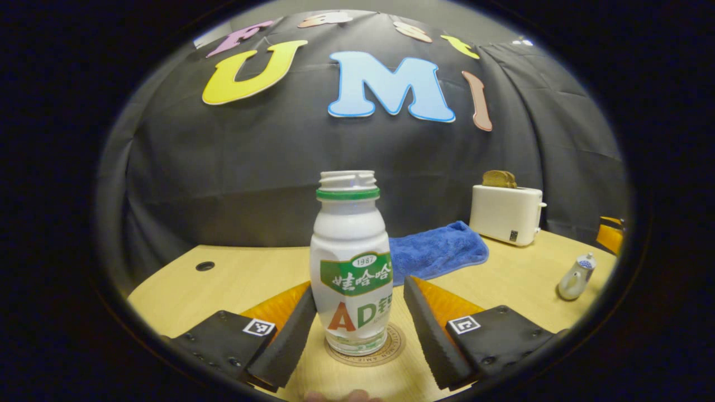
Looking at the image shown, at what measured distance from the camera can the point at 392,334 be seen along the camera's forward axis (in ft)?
0.54

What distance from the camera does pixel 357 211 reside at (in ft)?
0.32

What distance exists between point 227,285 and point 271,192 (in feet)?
0.90

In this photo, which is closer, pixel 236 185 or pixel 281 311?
pixel 281 311

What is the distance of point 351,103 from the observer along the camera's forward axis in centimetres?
39.0

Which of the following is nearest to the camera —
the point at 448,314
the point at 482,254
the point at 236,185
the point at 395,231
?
the point at 448,314

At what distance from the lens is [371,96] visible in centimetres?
39.4

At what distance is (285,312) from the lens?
0.09 m

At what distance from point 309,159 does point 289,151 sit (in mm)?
55

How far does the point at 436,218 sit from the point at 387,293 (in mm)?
459

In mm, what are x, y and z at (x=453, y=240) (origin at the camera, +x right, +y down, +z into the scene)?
(209, 93, 360)

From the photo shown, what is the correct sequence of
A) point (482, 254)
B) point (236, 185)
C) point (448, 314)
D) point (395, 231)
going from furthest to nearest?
point (395, 231)
point (236, 185)
point (482, 254)
point (448, 314)

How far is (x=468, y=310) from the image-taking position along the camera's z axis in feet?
0.25

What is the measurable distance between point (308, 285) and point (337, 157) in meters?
0.35

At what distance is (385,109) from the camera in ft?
1.35

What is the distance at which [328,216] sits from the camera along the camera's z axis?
10.0 cm

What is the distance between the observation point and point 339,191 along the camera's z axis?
0.10 metres

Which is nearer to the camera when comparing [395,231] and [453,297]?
[453,297]

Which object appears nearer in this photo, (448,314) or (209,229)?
(448,314)

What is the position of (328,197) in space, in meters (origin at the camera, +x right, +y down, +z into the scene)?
(-0.018, -0.004, 0.097)

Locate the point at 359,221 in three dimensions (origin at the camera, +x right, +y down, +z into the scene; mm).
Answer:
(-1, 10, 98)

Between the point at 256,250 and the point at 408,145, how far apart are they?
53.5cm

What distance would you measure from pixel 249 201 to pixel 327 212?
40.5 cm
